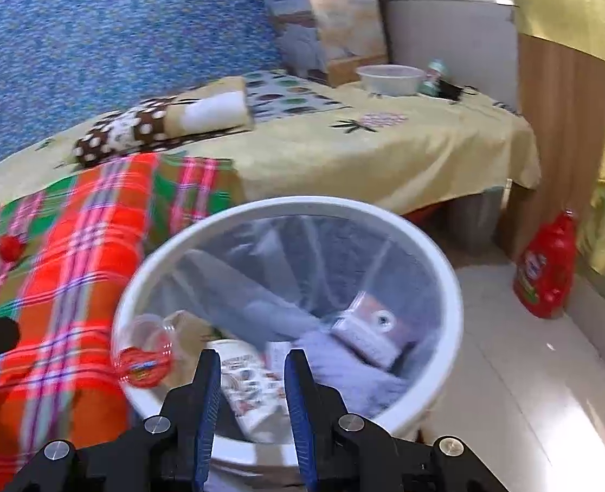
Query: The red cap at <10, 249> — depth?
[A] 47.2 cm
[B] 26.0 cm
Result: B
Query: What's the depth of pixel <119, 413> in this frame?
[A] 7.8 cm
[B] 16.0 cm
[C] 32.8 cm
Result: B
Query: please estimate depth for the white trash bin at <289, 204>
[A] 66.1 cm
[B] 31.6 cm
[C] 21.9 cm
[D] 45.7 cm
Result: B
Query: What's the z-distance of pixel <15, 423> from the camera?
[A] 13.1 cm
[B] 24.1 cm
Result: A
Query: The red-lidded plastic cup at <142, 359> to the white trash bin at <289, 204>, how far?
[A] 13.6 cm
[B] 19.5 cm
Result: B
